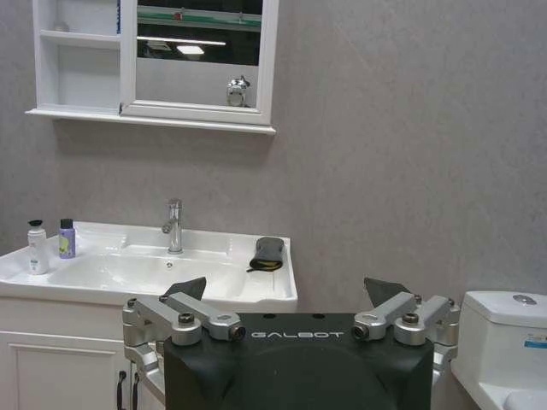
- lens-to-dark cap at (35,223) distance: 0.835 m
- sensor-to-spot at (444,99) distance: 1.068 m
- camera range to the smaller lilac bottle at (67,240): 0.984 m
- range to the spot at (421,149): 1.098 m
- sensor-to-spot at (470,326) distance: 1.134 m
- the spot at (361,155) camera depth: 1.110 m
